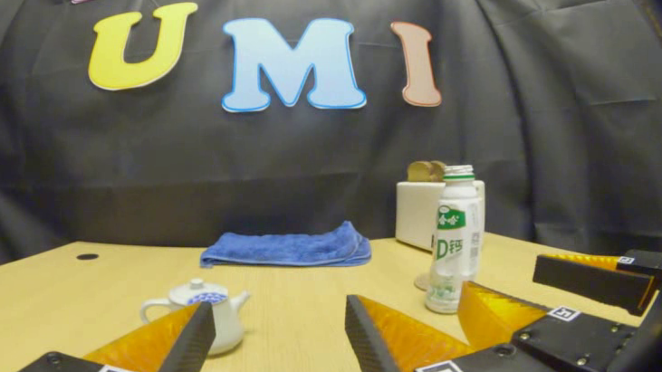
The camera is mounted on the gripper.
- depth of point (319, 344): 29.6 cm.
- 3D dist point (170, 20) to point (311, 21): 35.8 cm.
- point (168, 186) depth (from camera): 52.9 cm.
